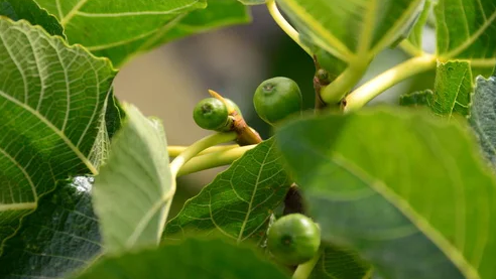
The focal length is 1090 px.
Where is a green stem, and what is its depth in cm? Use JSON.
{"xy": [388, 81], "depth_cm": 40.2}
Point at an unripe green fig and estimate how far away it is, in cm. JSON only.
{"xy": [293, 239], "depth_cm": 34.6}
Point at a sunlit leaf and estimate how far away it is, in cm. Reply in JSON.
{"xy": [134, 185], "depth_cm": 30.5}
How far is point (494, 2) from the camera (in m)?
0.423
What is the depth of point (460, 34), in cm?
43.2
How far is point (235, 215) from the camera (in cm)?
37.9
